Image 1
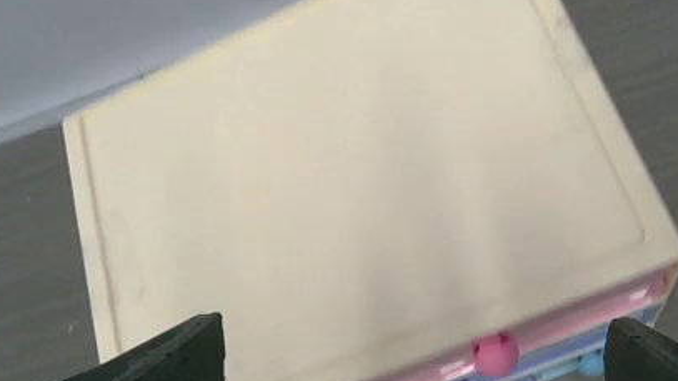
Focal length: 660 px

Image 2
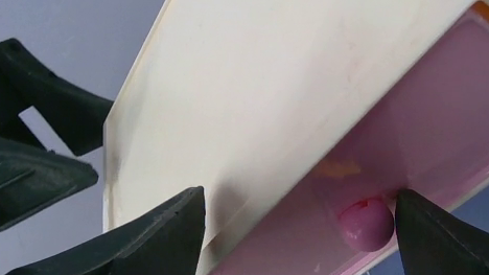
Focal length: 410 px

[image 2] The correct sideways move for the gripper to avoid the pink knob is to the left.
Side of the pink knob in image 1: right.
